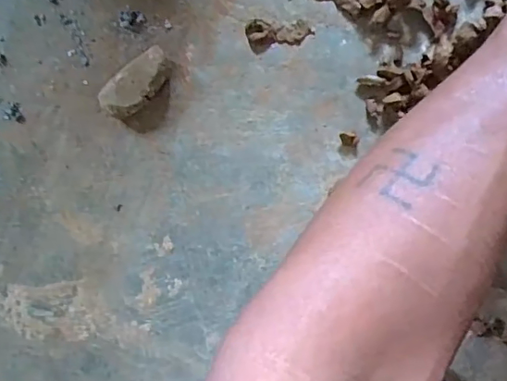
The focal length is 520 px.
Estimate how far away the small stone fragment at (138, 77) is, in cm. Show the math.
Opposite edges: (104, 110), (165, 55)
True span: about 6.2 cm
Span in the image = sqrt((165 - 104)^2 + (110 - 55)^2) = 82 px
Depth = focal length * true span / span in the image = 520 * 6.2 / 82 = 39.3 cm
